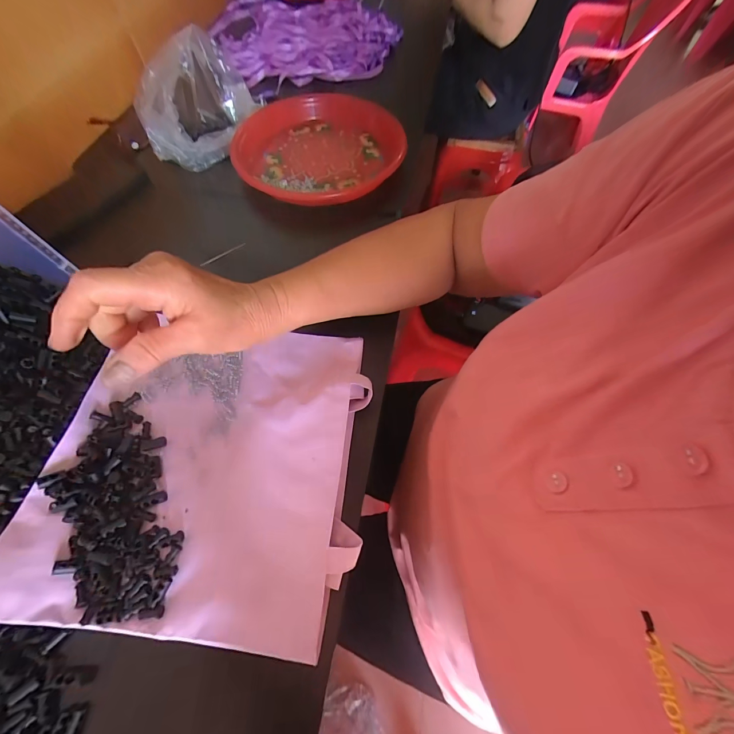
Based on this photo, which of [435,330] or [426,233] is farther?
[435,330]

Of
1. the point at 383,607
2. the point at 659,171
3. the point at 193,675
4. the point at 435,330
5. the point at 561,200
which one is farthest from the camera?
the point at 435,330

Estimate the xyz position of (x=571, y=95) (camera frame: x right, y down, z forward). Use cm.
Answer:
(84.6, -112.6, 138.1)

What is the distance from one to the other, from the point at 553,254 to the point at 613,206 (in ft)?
0.154

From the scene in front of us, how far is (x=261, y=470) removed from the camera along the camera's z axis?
273mm

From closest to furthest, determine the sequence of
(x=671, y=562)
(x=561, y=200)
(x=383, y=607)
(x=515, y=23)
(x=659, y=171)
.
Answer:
(x=671, y=562)
(x=659, y=171)
(x=561, y=200)
(x=383, y=607)
(x=515, y=23)

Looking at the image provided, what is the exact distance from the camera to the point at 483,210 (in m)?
0.333

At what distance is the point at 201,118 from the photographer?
0.493m

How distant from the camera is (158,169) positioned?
0.466 m

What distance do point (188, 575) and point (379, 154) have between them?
1.834ft

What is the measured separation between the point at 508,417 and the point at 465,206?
0.223 metres

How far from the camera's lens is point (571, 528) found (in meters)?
0.190

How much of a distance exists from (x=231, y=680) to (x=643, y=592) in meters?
0.302

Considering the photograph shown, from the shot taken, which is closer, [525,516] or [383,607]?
[525,516]

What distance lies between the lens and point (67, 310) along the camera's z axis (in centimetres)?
19.6

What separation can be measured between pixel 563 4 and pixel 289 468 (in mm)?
1193

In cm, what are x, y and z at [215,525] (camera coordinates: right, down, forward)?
(-11.9, 12.4, 26.1)

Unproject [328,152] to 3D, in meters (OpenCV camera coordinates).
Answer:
(-0.055, -0.313, 0.484)

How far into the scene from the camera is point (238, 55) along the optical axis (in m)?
0.592

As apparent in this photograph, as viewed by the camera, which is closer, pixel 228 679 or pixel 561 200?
pixel 561 200

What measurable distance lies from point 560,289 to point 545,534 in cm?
15.6

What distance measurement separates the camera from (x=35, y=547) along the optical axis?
24.5cm

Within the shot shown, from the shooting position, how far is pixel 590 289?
20.7 cm
